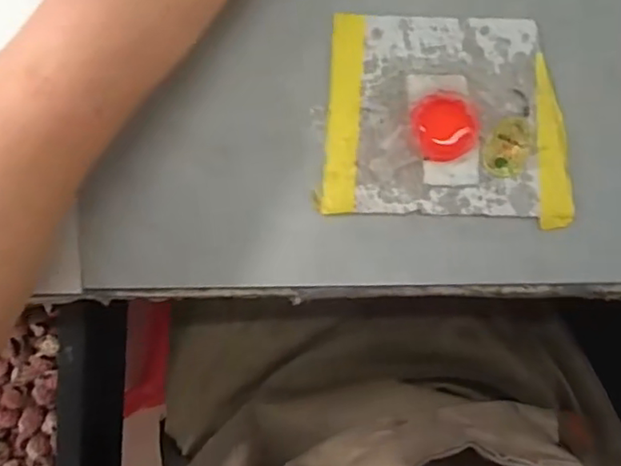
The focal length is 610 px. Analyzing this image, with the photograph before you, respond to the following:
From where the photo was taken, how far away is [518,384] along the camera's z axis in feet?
1.421

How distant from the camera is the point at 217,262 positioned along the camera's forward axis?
29.5cm

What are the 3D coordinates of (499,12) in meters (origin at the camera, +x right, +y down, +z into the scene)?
(0.087, -0.101, 0.276)

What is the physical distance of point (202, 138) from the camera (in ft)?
0.948

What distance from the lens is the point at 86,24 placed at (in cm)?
23.0

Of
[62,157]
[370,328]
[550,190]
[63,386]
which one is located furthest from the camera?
[63,386]

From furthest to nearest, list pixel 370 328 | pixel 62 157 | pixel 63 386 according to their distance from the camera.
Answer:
pixel 63 386 > pixel 370 328 > pixel 62 157

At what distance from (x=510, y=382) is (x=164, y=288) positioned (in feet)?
0.880

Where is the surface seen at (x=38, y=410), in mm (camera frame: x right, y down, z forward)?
(-256, 167, 579)

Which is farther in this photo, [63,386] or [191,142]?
[63,386]

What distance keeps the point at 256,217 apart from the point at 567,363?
1.028 ft

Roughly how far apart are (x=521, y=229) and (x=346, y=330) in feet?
0.629

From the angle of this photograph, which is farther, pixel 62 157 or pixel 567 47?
pixel 567 47

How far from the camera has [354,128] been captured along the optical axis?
0.280 meters

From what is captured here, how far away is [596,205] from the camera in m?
0.283

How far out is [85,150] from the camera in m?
0.243

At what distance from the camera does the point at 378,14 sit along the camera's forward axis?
27.5 cm

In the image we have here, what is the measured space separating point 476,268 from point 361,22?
0.126 m

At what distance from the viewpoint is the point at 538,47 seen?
0.272 m

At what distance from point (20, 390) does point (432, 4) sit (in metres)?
0.511

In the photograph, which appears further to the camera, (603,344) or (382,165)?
(603,344)

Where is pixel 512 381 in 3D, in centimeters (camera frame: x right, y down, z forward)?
(14.7, 10.8, 43.3)
